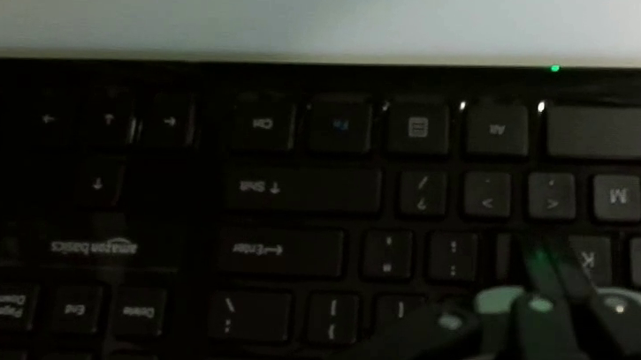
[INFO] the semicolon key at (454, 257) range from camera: 7 inches
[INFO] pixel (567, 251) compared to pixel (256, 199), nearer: Pixel (567, 251)
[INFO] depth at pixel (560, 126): 7 inches
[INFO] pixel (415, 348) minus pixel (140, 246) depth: -4 inches
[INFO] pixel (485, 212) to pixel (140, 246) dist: 4 inches
